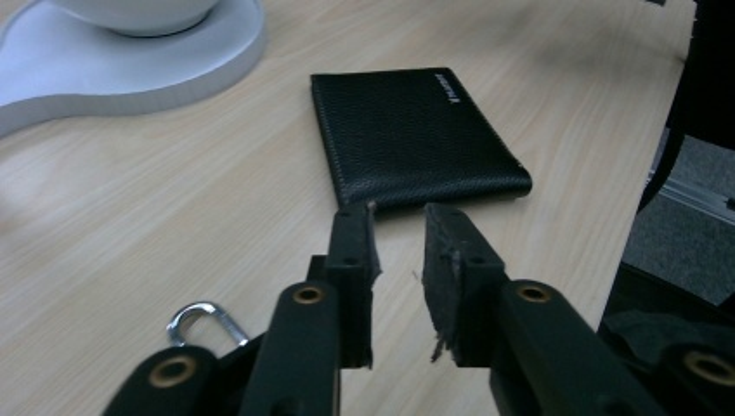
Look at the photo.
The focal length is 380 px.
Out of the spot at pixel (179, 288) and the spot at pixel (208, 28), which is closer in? the spot at pixel (179, 288)
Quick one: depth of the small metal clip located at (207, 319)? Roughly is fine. 154 millimeters
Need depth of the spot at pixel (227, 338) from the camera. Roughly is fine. 150 millimeters
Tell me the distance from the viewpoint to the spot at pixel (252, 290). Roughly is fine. 164 millimeters
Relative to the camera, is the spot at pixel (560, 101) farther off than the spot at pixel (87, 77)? yes
